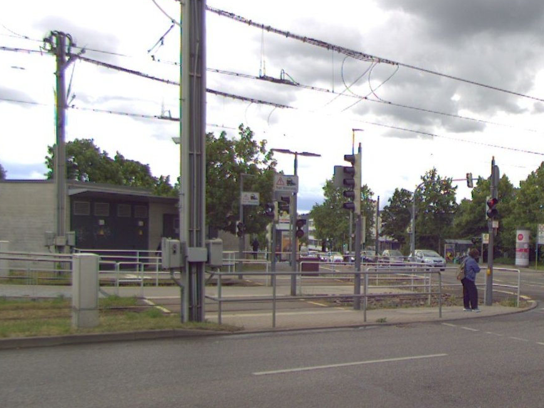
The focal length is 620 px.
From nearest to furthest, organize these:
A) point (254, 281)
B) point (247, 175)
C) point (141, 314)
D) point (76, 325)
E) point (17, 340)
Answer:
point (17, 340)
point (76, 325)
point (141, 314)
point (254, 281)
point (247, 175)

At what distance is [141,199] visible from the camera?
3337cm

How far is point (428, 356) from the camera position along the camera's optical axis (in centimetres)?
793

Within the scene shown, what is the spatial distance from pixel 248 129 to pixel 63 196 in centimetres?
1012

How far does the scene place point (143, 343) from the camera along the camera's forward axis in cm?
939

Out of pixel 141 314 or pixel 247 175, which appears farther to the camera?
pixel 247 175

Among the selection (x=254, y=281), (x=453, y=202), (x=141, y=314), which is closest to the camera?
(x=141, y=314)

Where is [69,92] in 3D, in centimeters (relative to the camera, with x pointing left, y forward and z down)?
(633, 2173, -339)

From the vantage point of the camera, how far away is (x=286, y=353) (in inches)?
328

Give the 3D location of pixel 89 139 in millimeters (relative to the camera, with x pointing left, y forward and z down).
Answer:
(14395, 54459, -4887)

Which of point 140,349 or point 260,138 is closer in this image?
point 140,349

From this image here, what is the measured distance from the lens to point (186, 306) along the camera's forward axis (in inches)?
459

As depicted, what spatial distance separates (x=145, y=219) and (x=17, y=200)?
6.04 metres

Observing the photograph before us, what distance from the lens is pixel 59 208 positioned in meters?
24.1

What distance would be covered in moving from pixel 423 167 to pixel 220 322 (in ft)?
223

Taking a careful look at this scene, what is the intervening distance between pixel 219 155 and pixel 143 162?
34.0 metres

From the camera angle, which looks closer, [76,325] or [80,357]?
[80,357]

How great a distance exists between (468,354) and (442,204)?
228 feet

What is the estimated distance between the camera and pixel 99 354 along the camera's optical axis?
8.49 m

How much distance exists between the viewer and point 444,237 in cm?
7170

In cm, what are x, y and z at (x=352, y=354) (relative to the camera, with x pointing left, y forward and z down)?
(-109, 826, 197)

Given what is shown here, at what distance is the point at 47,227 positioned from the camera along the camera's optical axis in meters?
29.2

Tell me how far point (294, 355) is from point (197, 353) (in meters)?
1.33
